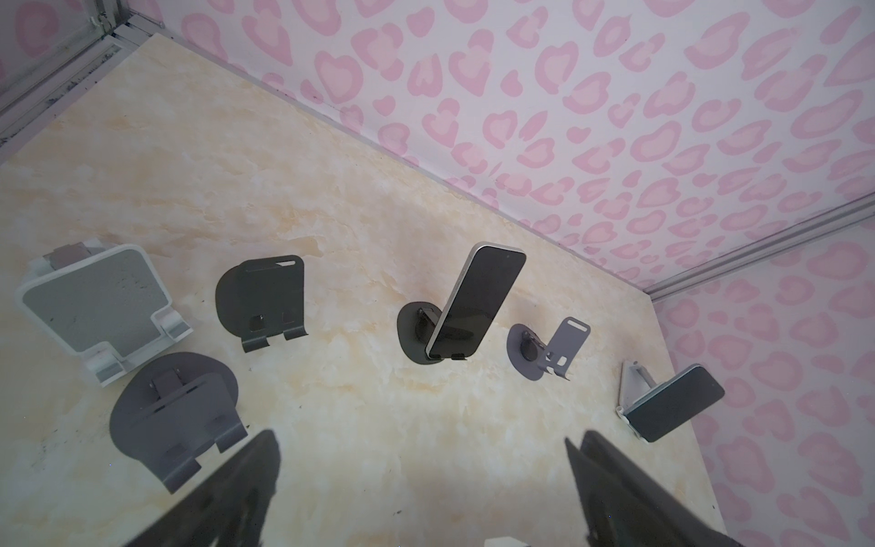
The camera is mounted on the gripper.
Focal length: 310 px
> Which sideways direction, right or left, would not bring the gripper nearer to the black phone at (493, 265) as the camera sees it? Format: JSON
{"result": "left"}
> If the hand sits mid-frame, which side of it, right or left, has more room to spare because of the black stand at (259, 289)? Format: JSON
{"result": "right"}
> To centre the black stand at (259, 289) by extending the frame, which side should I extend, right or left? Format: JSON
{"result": "left"}
